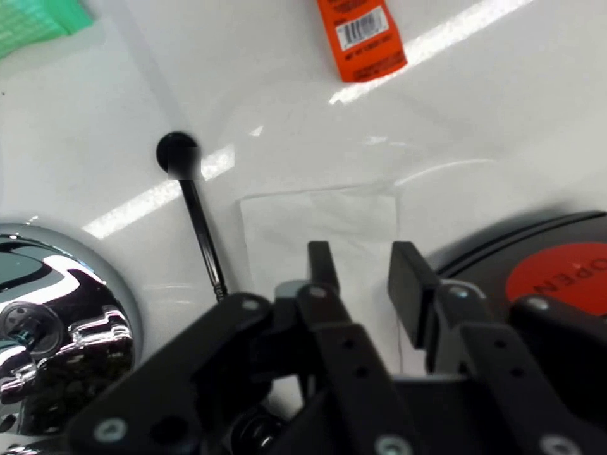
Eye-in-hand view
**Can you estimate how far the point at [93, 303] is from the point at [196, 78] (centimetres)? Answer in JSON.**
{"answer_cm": 13.0}

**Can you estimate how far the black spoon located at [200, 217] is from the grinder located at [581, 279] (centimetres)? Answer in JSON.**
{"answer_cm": 17.0}

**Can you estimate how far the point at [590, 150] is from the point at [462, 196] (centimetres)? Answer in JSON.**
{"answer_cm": 6.6}

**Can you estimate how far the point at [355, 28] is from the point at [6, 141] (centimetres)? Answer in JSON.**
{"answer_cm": 17.8}

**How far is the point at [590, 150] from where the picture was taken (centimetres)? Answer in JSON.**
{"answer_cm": 24.4}

